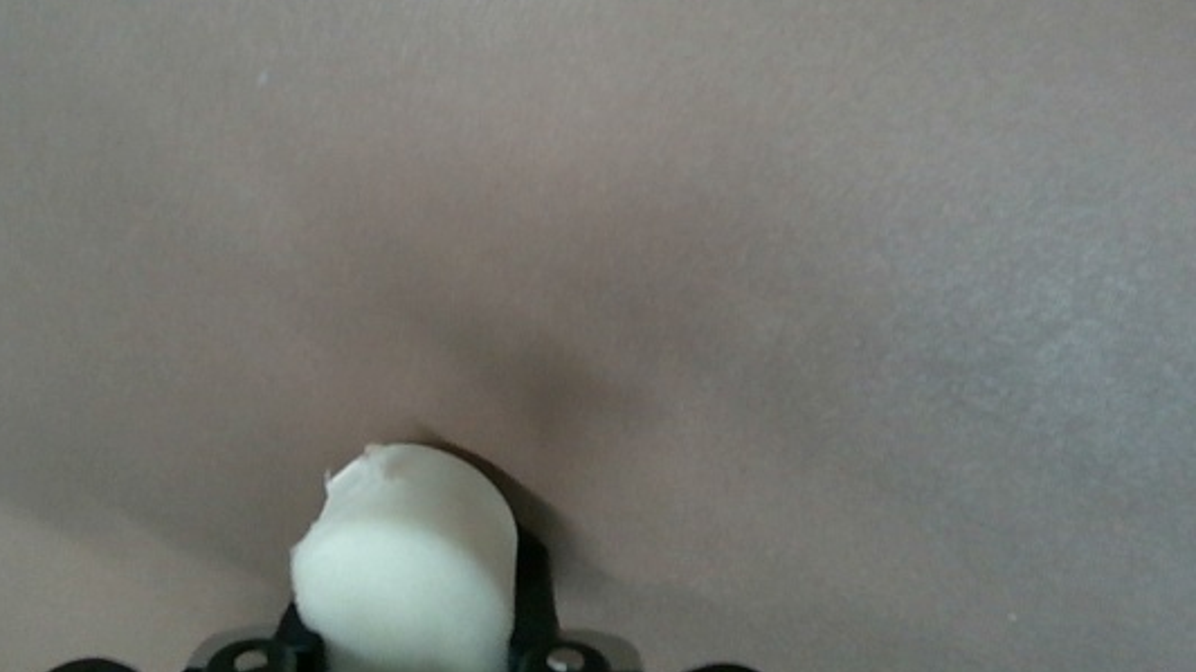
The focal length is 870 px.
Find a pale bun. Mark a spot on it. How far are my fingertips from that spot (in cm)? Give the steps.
Where the fingertips would meet: at (428, 629), depth ≈ 16.4 cm
Pale bun: at (412, 560), depth ≈ 12.3 cm
Ahead = object depth - fingertip depth = 12.3 - 16.4 = -4.1 cm
Right of the fingertips ≈ 0.0 cm
Down from the fingertips ≈ -2.5 cm
Total distance = sqrt(ahead^2 + right^2 + down^2) = sqrt((-4.1)^2 + 0.0^2 + (-2.5)^2) = 4.8 cm
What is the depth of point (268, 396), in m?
0.16
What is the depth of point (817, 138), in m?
0.14
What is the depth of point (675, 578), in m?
0.16
